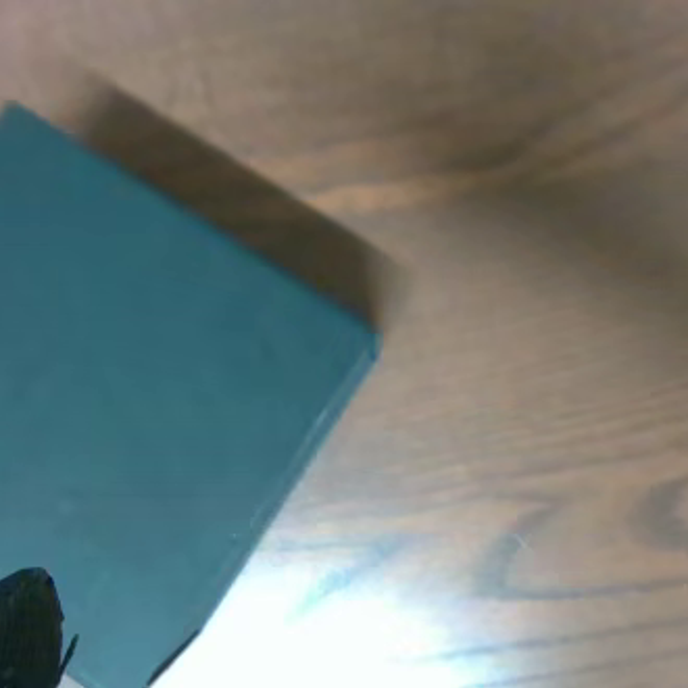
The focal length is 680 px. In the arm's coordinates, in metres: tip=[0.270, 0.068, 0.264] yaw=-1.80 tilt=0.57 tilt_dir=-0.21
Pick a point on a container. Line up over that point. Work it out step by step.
Container: at (51, 397)
Going straight down, the gripper lands at: (387, 505)
Offset right in the picture ≈ -0.143 m
Offset up in the picture ≈ 0.050 m
Picture right, in the arm's axes = (cos(yaw), sin(yaw)) = (cos(-1.80), sin(-1.80)) = (-0.227, -0.974)
Picture up, in the arm's axes = (-sin(yaw), cos(yaw)) = (0.974, -0.227)
Move = offset right * picture right + offset up * picture up = -0.143 * (-0.227, -0.974) + 0.050 * (0.974, -0.227) = (0.081, 0.128) m
Goal = tip + move = (0.270, 0.068) + (0.081, 0.128) = (0.351, 0.196) m
Length of the move = sqrt(0.081^2 + 0.128^2) = 0.151 m
Lined up already (within 0.02 m)? 0.151 >= 0.02, so no
